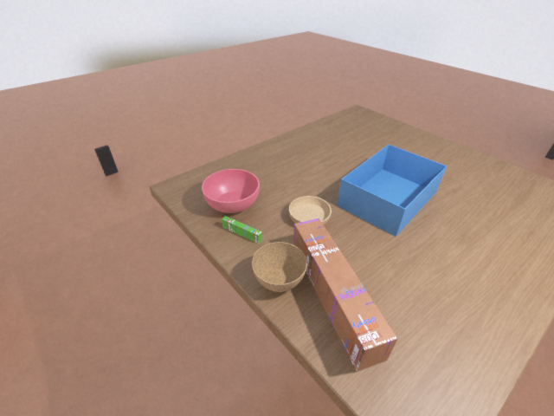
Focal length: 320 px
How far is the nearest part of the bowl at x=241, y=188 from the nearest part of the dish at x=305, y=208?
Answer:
About 0.066 m
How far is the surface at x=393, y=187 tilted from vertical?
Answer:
About 90°
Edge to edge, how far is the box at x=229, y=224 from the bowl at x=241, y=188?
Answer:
About 0.010 m
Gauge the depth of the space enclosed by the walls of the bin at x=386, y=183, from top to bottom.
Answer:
About 0.066 m
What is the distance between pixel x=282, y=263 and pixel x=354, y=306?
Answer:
About 0.154 m
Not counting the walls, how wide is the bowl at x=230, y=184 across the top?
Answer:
About 0.108 m
